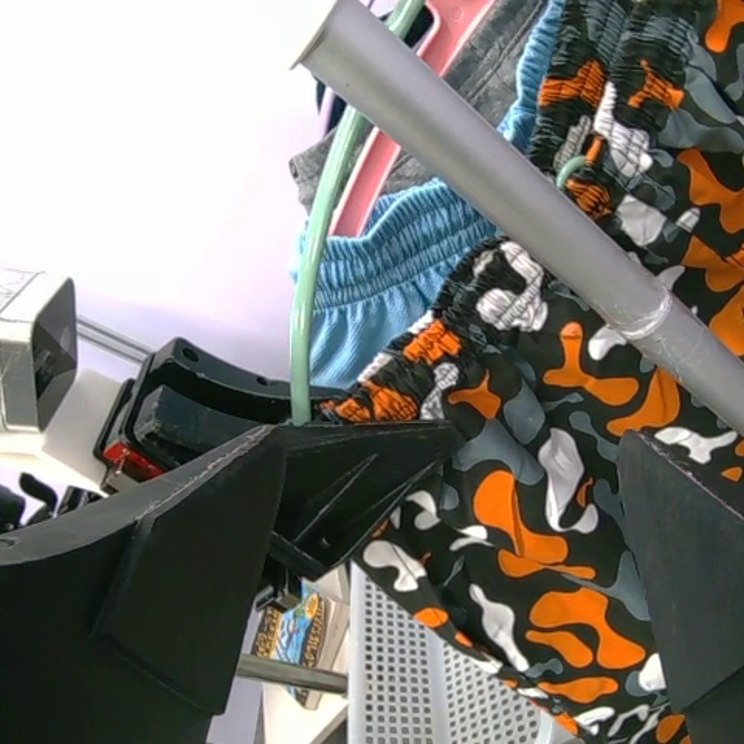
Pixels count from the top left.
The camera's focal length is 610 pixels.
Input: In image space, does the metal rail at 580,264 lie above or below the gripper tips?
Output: above
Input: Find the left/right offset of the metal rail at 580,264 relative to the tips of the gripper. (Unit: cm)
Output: 4 cm to the right
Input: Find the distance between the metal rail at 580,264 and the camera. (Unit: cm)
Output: 19 cm
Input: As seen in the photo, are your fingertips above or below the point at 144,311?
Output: below
